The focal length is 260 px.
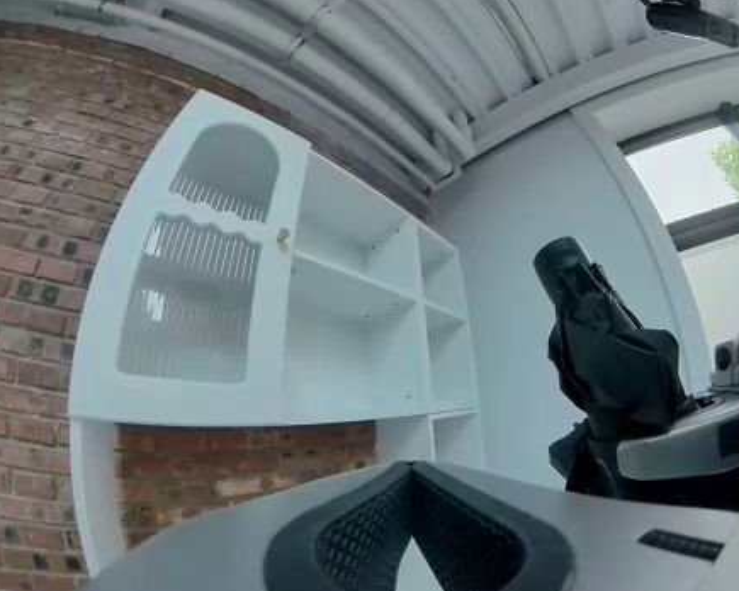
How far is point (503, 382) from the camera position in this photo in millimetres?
980

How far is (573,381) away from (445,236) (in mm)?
1488

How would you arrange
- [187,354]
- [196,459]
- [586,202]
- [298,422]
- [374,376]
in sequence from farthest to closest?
[586,202], [374,376], [196,459], [298,422], [187,354]

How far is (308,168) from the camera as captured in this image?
679 millimetres

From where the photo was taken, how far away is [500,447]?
2.766 feet

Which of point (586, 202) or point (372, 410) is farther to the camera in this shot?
point (586, 202)

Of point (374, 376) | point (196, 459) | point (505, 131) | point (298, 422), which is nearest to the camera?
point (298, 422)

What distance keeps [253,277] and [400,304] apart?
0.441 meters

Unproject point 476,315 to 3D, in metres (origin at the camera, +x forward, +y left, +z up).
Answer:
(1.197, -0.526, -0.087)

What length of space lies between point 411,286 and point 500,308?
59.9 cm

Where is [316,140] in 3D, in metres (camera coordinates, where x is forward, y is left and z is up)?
(1.159, 0.257, 0.733)

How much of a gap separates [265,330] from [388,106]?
3.822ft

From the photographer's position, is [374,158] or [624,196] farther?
[374,158]

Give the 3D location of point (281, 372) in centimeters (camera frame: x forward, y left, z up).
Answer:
(39.3, 14.3, -12.0)

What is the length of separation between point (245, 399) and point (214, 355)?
78mm

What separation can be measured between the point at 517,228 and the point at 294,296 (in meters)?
1.112

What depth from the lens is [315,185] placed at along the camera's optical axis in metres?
0.732

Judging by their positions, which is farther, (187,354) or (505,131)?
(505,131)

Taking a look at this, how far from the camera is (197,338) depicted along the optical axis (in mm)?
338

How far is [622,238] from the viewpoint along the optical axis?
784 mm

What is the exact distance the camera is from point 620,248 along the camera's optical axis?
2.560ft

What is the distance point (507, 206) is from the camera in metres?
1.258

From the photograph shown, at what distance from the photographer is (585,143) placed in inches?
39.42
